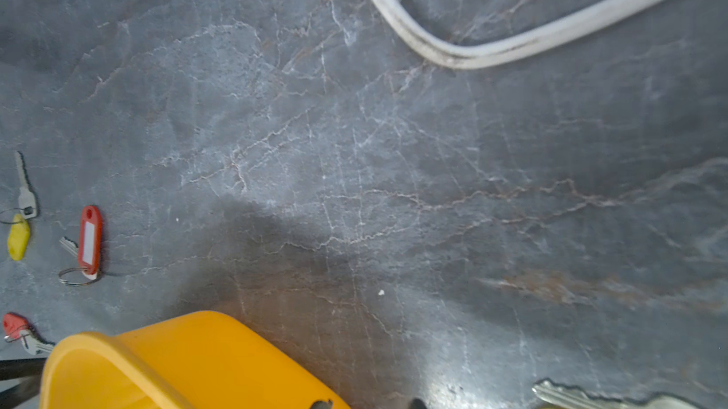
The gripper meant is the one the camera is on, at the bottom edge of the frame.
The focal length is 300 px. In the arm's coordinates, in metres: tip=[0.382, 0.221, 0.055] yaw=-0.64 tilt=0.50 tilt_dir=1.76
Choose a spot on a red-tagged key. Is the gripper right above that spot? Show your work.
Red-tagged key: at (90, 218)
Going straight down, the gripper lands at: (407, 343)
Error right in the image: about -0.238 m
Error up in the image: about 0.046 m
Image right, in the arm's axes = (cos(yaw), sin(yaw)) = (cos(-0.64), sin(-0.64)) = (0.802, -0.597)
Image up, in the arm's axes = (-sin(yaw), cos(yaw)) = (0.597, 0.802)
Move = error right * image right + error up * image up = -0.238 * (0.802, -0.597) + 0.046 * (0.597, 0.802) = (-0.163, 0.179) m
Goal = tip + move = (0.382, 0.221) + (-0.163, 0.179) = (0.219, 0.400) m
Distance to move = sqrt((-0.163)^2 + 0.179^2) = 0.242 m
Lined up (within 0.02 m)? 0.242 >= 0.02, so no
